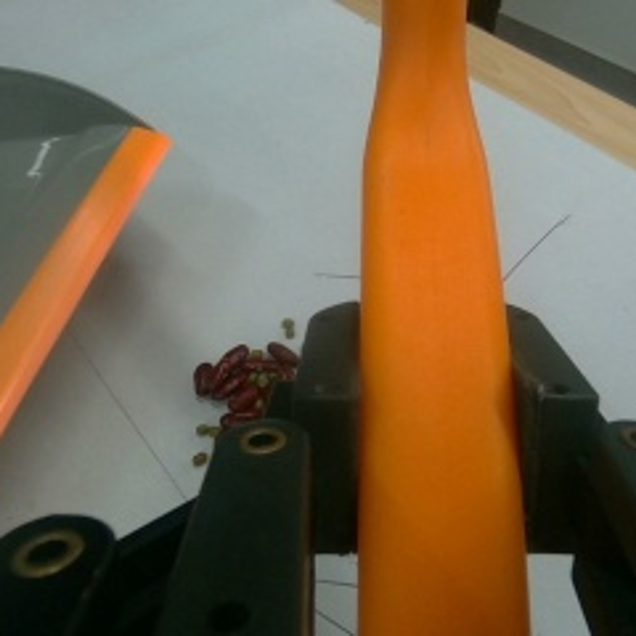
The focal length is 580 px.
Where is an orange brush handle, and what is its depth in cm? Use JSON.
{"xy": [441, 541], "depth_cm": 7.3}
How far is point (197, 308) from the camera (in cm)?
25.3
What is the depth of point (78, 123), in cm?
25.0
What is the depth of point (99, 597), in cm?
5.5
